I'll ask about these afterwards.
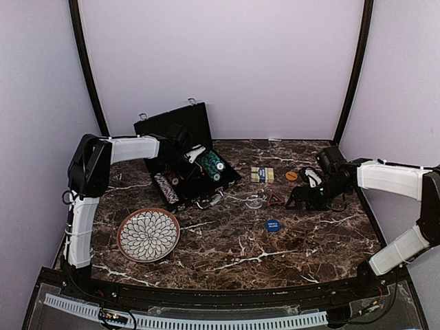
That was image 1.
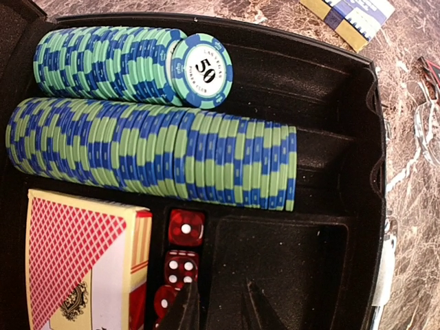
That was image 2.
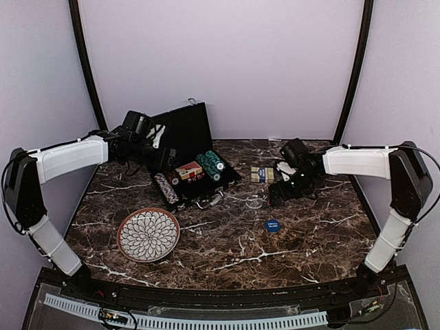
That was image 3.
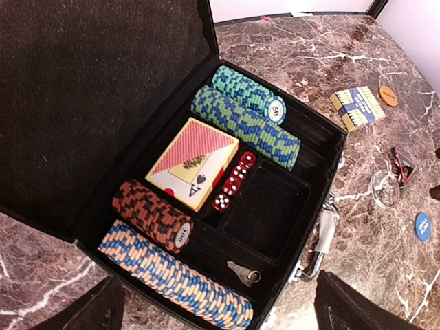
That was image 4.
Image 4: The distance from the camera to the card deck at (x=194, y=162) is 253 millimeters.
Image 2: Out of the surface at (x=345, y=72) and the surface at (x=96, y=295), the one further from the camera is the surface at (x=345, y=72).
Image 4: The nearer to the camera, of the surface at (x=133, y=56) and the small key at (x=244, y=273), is the surface at (x=133, y=56).
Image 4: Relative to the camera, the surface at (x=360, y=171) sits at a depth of 304 millimeters.
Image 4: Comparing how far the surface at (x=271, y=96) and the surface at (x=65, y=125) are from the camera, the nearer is the surface at (x=65, y=125).
